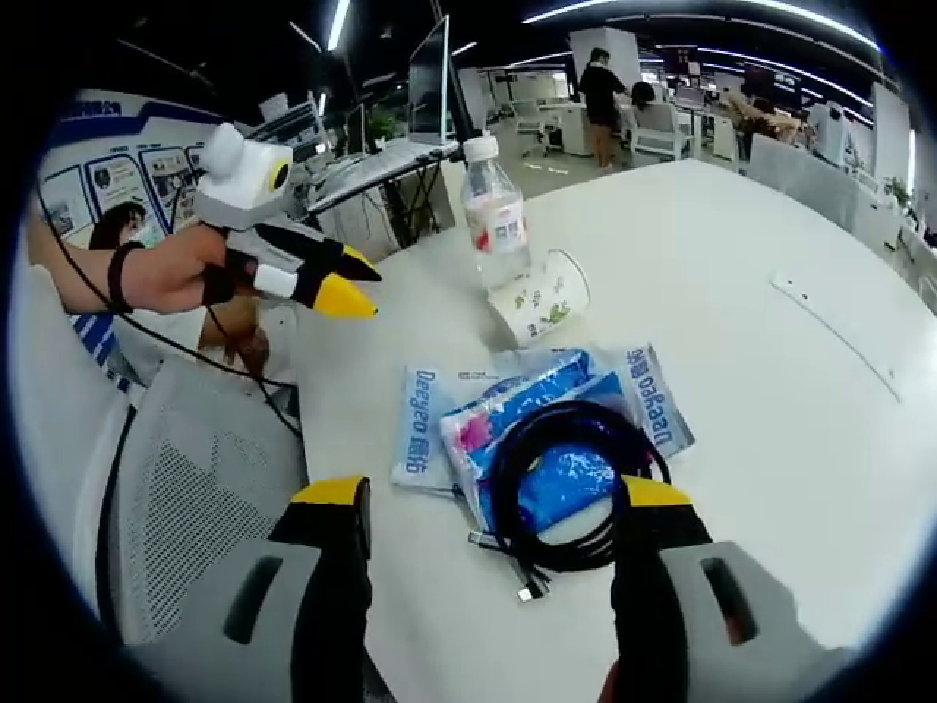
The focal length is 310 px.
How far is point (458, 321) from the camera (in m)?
0.333
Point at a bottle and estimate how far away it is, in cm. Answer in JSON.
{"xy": [492, 201], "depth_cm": 26.1}
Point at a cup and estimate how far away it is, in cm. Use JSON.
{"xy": [535, 303], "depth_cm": 25.3}
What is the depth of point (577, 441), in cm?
18.8
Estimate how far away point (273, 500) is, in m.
0.187
